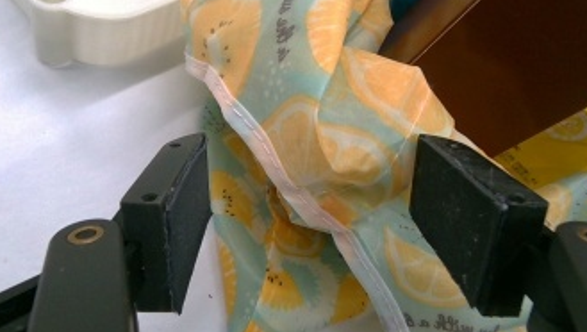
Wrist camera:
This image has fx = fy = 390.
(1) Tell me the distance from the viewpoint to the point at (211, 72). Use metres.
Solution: Approximately 0.126 m.
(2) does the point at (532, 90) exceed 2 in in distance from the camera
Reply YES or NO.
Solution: YES.
